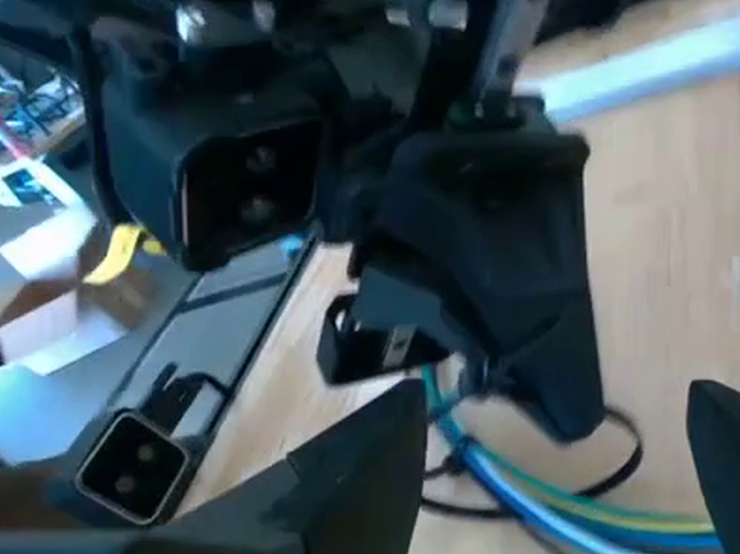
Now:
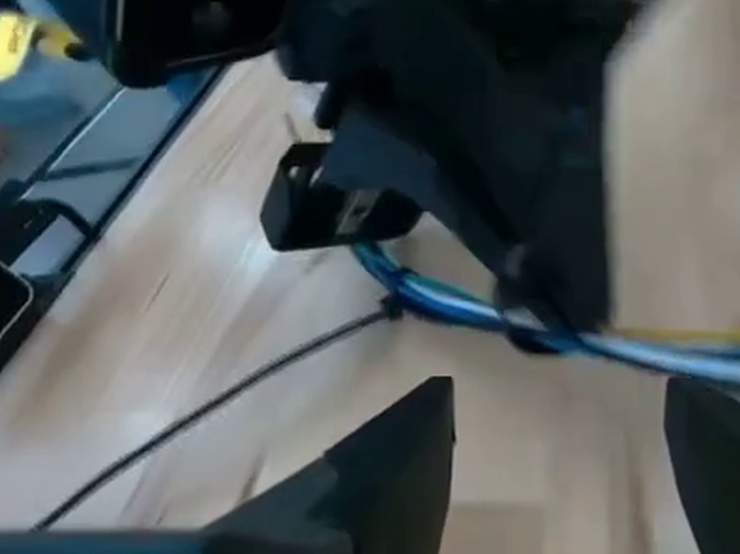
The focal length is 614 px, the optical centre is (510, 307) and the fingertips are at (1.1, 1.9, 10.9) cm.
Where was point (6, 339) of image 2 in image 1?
[170, 499]
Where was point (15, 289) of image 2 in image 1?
[176, 457]
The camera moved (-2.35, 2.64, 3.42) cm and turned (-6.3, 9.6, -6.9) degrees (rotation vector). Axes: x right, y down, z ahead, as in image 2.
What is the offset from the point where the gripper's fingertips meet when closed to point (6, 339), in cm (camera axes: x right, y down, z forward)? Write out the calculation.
Match in image 1: (170, 499)
Lens distortion: small
Corrected for the turn = (170, 499) rotated by (6.3, -9.6, 6.9) degrees = (13, 393)
Disparity in y = 393 − 339 = 54 px
Pixels from centre = 393 − 307 = 86 px
Depth = (focal length × move down − pixels from centre × move ahead) ÷ disparity = (614 × 2.64 − 86 × 3.42) ÷ 54 = (1620.96 − 294.12) ÷ 54 = 1326.84 ÷ 54 = 24.6 cm
Right of the camera ≈ -20.5 cm
Down from the camera ≈ 1.3 cm
Offset = (right, down, depth) − fingertips = (-20.5, 1.3, 24.6) − (1.1, 1.9, 10.9) = (-21.6, -0.6, 13.7) cm
If I closed now, would that point be between the fingertips? no
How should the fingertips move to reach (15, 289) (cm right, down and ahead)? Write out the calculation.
Match in image 1: (176, 457)
Lens distortion: small
Corrected for the turn = (176, 457) rotated by (6.3, -9.6, 6.9) degrees = (22, 349)
Disparity in y = 349 − 289 = 60 px
Pixels from centre = 349 − 307 = 42 px
Depth = (focal length × move down − pixels from centre × move ahead) ÷ disparity = (614 × 2.64 − 42 × 3.42) ÷ 60 = (1620.96 − 143.64) ÷ 60 = 1477.32 ÷ 60 = 24.6 cm
Right of the camera ≈ -20.1 cm
Down from the camera ≈ -0.8 cm
Offset = (right, down, depth) − fingertips = (-20.1, -0.8, 24.6) − (1.1, 1.9, 10.9) = (-21.2, -2.7, 13.7) cm
If I closed now, would that point be between the fingertips? no
